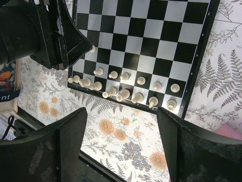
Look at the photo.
1. The distance from the gripper fingertips to the white rows near column 124, row 92 is what?
0.157 m
